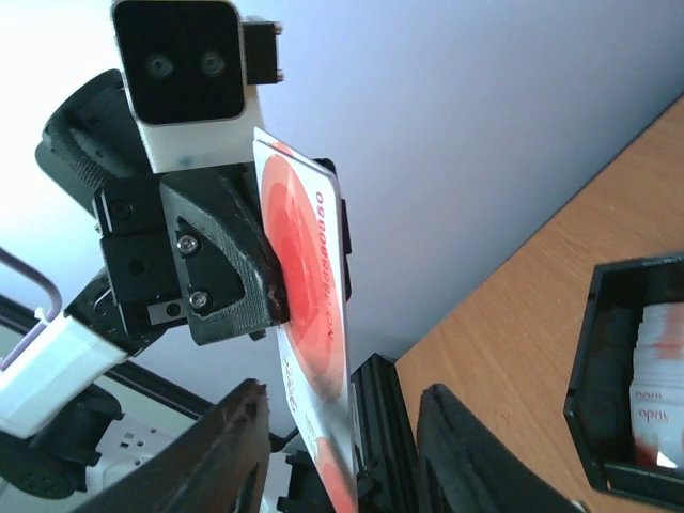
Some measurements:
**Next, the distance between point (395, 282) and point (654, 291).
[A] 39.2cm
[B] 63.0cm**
[A] 39.2cm

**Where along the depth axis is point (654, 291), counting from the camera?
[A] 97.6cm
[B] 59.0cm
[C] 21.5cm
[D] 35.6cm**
[D] 35.6cm

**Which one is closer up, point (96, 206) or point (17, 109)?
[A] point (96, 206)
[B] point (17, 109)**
[A] point (96, 206)

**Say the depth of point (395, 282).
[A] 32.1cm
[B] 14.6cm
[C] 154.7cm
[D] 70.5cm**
[D] 70.5cm

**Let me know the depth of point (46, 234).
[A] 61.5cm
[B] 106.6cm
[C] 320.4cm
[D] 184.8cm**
[A] 61.5cm

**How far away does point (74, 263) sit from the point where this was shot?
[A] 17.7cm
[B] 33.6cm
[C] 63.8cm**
[C] 63.8cm

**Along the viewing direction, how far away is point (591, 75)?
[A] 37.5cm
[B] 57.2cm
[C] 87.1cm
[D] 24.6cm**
[B] 57.2cm

